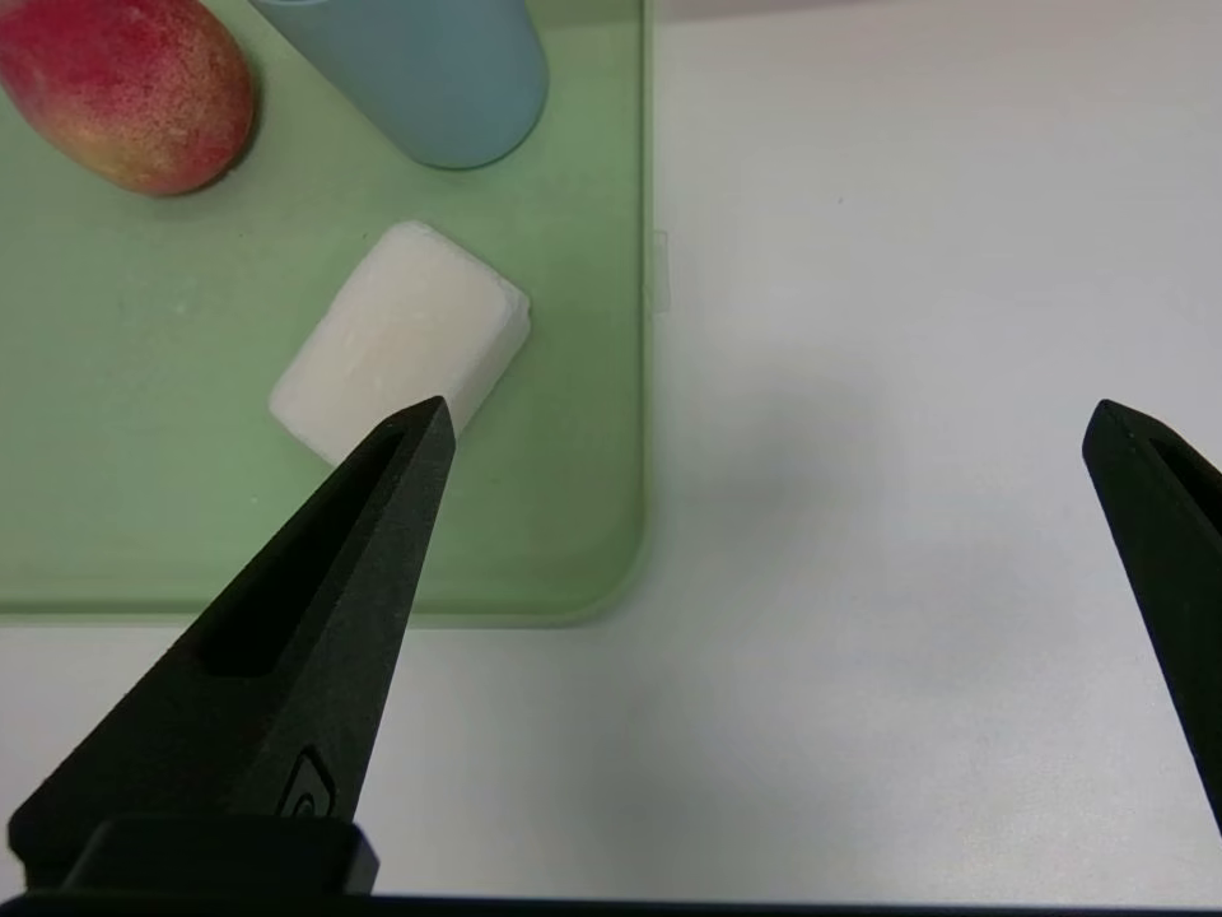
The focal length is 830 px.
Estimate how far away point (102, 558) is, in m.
0.314
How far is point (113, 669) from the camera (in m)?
0.308
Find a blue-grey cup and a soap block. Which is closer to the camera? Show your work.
Blue-grey cup: pixel (435, 61), depth ≈ 25.0 cm
Soap block: pixel (418, 335), depth ≈ 28.0 cm
Depths: 25.0 < 28.0
Closer: blue-grey cup
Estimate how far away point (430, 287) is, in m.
0.282
